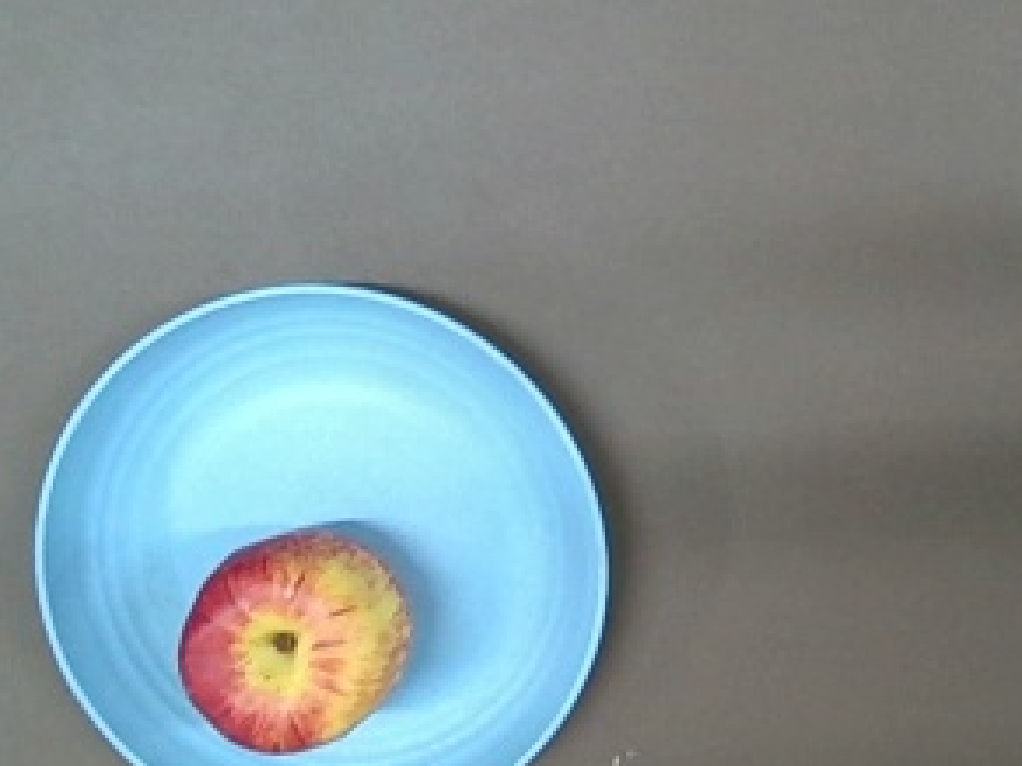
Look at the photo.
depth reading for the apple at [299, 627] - 432 mm
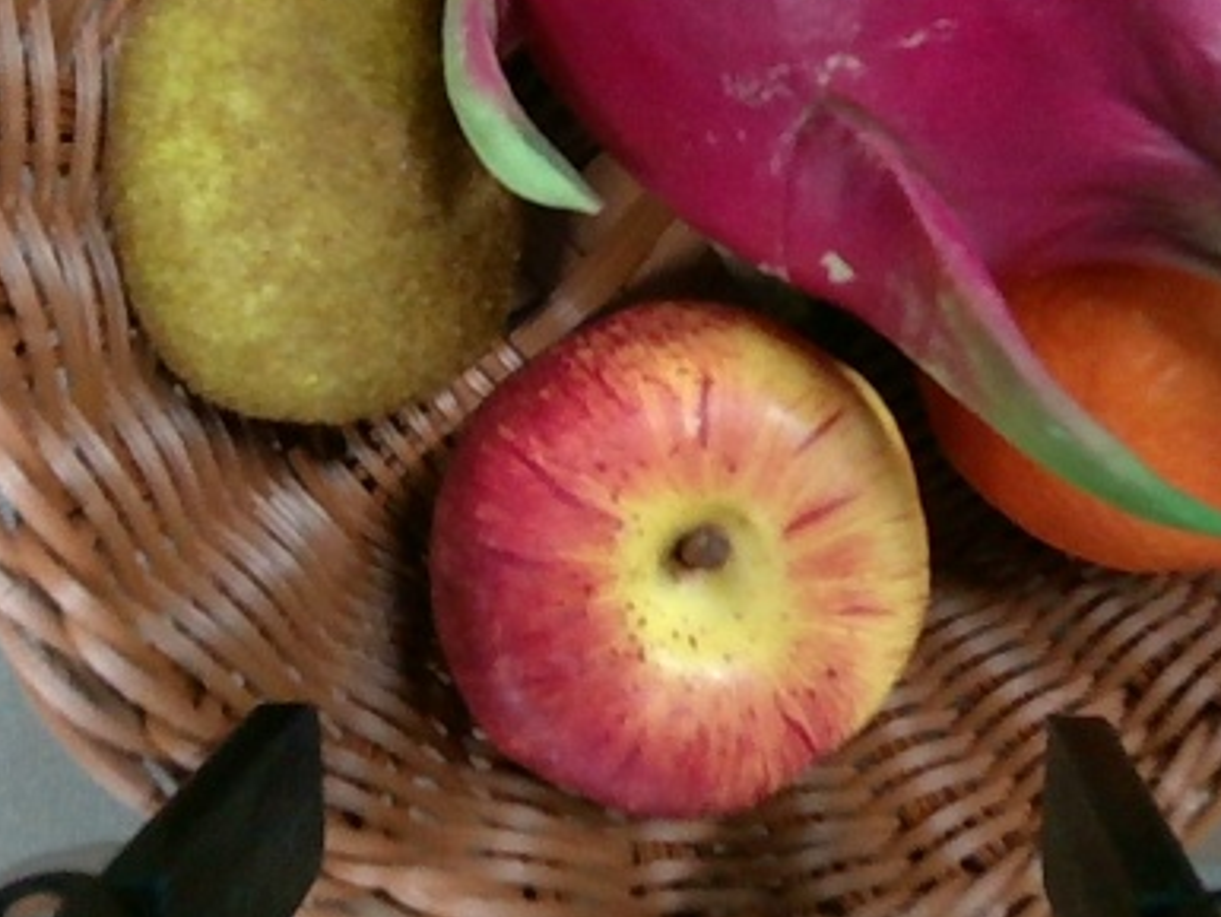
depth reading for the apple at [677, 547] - 161 mm
